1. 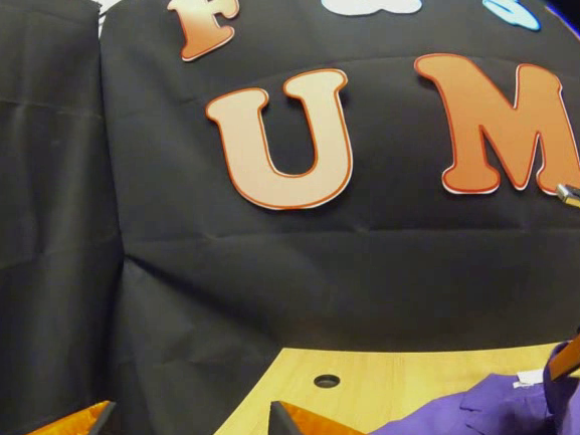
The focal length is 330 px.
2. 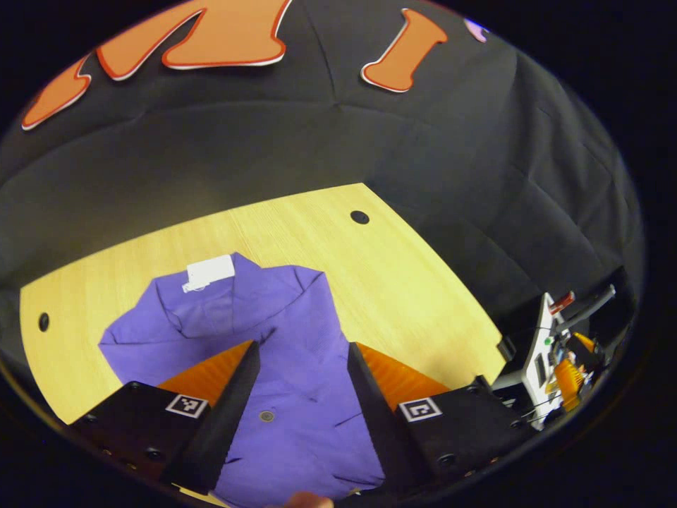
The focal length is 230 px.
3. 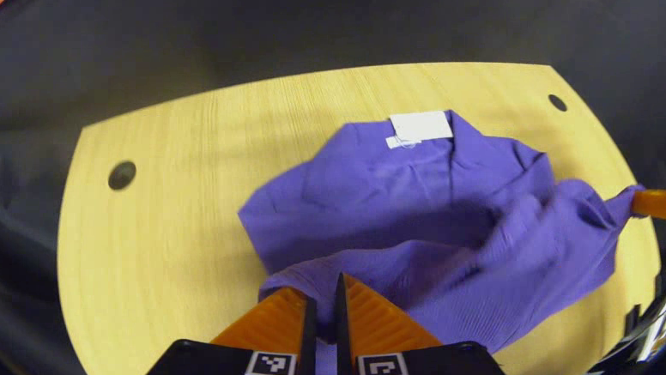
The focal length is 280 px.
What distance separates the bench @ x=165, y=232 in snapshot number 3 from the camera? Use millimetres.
285 mm

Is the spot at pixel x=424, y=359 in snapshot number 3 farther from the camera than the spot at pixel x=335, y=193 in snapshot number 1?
no

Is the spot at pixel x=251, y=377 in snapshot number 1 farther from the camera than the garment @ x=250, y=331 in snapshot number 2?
yes

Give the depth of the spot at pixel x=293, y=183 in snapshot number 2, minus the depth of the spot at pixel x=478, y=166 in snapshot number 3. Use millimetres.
196 mm

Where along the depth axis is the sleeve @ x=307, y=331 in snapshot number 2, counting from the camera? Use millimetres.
369 mm

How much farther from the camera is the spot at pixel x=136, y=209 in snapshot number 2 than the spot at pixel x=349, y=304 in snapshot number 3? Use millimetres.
174 mm

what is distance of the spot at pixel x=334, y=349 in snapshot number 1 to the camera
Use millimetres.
730 mm

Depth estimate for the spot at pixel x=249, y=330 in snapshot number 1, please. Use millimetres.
792 mm

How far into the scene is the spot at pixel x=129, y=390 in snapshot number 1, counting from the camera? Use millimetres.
709 mm

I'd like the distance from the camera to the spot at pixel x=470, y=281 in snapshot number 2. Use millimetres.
1059 mm

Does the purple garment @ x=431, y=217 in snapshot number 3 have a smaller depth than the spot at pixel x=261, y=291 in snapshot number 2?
yes

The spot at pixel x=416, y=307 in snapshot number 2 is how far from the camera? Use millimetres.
488 mm

